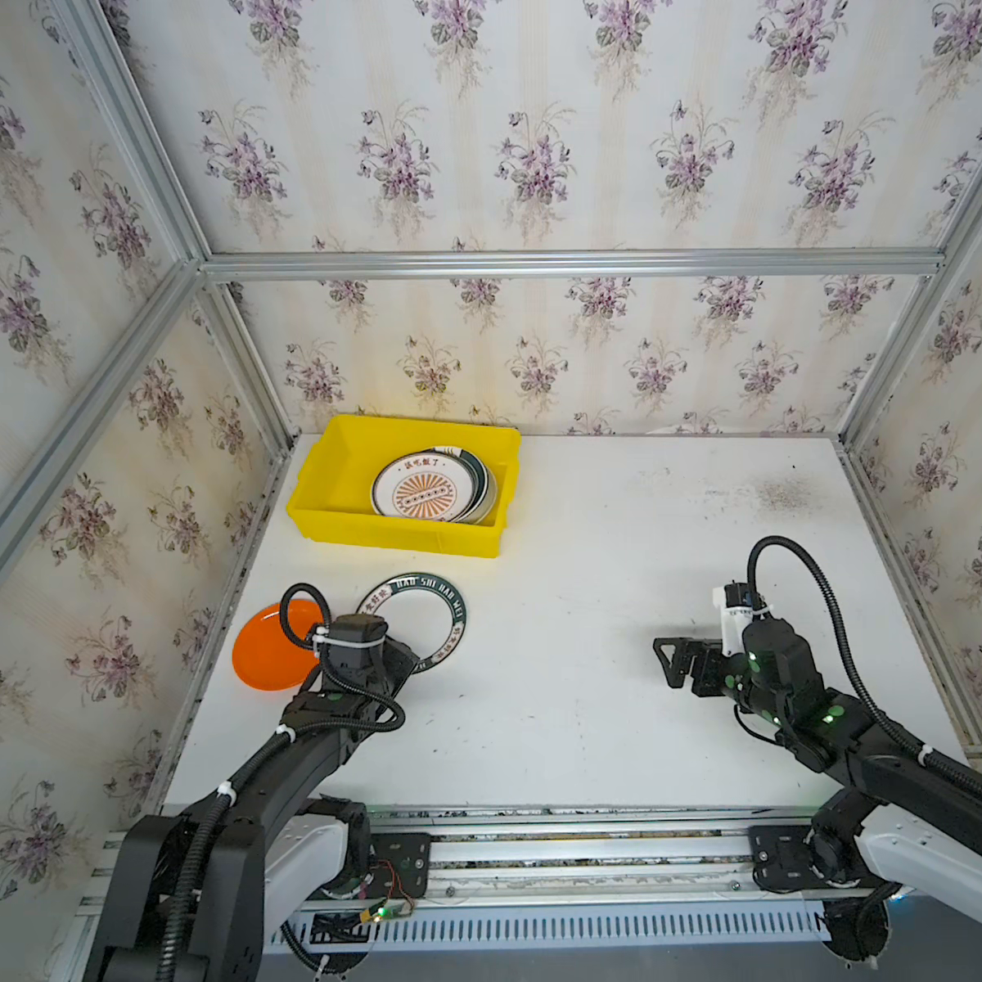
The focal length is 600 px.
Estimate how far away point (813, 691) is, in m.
0.649
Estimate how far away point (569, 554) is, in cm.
104.5
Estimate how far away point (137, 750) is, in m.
0.821
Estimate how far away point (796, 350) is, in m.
1.160
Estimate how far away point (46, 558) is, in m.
0.693
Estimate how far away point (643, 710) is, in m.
0.878
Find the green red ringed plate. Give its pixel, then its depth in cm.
(482, 502), 106.7 cm
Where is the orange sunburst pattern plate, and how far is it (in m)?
(427, 486), 1.080 m
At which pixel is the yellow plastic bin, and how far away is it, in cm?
(339, 472), 116.7 cm
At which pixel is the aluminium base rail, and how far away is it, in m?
(478, 862), 0.755 m
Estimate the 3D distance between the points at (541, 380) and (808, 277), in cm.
51.8
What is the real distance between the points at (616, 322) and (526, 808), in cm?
82.0
